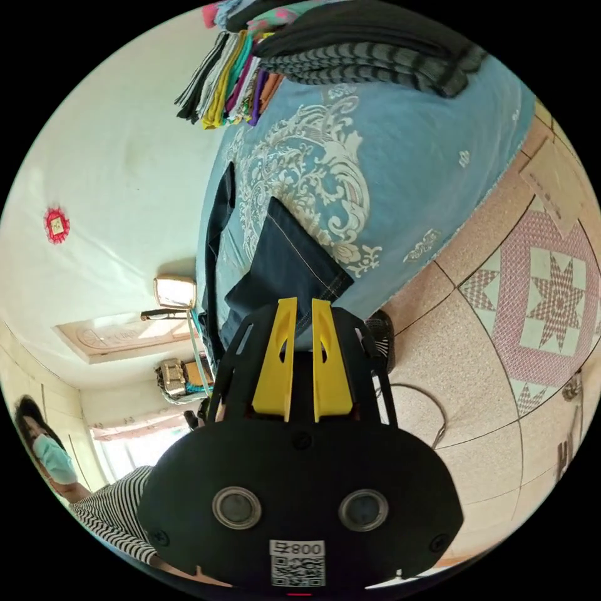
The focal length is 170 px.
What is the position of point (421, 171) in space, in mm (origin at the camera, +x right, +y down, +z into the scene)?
(126, -142, 127)

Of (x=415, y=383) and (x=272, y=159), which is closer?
(x=272, y=159)

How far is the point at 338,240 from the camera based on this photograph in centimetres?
21.1

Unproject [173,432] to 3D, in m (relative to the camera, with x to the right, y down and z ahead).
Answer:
(-2.607, 2.563, 2.356)

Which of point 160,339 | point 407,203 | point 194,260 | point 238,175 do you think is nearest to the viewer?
point 407,203

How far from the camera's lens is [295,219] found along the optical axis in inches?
10.19

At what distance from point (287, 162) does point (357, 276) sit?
0.243 meters

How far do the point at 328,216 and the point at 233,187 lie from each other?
1.489 ft

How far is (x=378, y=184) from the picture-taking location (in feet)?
0.504

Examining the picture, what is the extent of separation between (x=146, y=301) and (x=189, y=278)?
568 millimetres

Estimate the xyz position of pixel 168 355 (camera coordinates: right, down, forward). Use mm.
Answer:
(-2106, 778, 2197)

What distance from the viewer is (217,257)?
68.5 centimetres

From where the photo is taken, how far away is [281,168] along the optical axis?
0.268 meters

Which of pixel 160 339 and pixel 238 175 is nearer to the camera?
pixel 238 175

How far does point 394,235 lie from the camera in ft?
0.656

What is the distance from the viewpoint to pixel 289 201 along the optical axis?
0.876ft

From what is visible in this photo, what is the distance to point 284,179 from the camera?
27.1 cm

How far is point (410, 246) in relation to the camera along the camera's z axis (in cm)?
24.4

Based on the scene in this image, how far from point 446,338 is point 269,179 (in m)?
0.749

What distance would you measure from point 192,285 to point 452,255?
1621 mm

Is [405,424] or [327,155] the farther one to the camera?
[405,424]

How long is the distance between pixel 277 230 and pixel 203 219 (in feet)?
2.941

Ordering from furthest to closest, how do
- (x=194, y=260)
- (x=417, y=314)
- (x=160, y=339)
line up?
(x=160, y=339)
(x=194, y=260)
(x=417, y=314)
